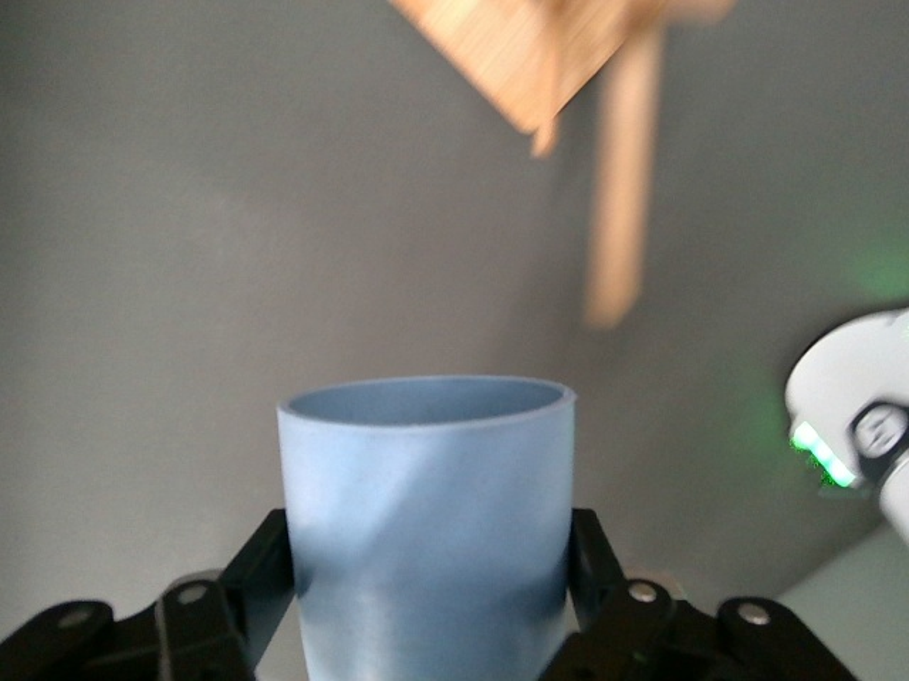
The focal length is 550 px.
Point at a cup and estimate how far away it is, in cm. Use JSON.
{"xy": [428, 483], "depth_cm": 11.0}
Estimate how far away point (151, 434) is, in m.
0.649
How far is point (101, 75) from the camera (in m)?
0.433
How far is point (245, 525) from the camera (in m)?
0.733
